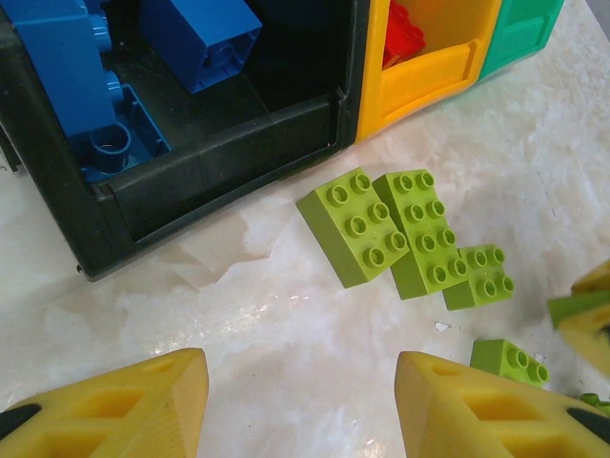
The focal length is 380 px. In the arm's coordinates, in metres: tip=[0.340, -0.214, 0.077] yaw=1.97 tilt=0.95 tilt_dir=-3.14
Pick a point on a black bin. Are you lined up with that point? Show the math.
Black bin: at (229, 167)
Spot straight below the gripper: (225, 374)
Error right in the image ≈ -0.017 m
Error up in the image ≈ 0.066 m
Image right, in the arm's axes = (cos(yaw), sin(yaw)) = (cos(1.97), sin(1.97)) = (-0.389, 0.921)
Image up, in the arm's axes = (-sin(yaw), cos(yaw)) = (-0.921, -0.389)
Move = error right × image right + error up × image up = -0.017 × (-0.389, 0.921) + 0.066 × (-0.921, -0.389) = (-0.054, -0.041) m
Goal = tip + move = (0.340, -0.214) + (-0.054, -0.041) = (0.286, -0.255) m
Distance to move = √((-0.054)² + (-0.041)²) = 0.068 m
Lined up (within 0.02 m)? 0.068 ≥ 0.02, so no
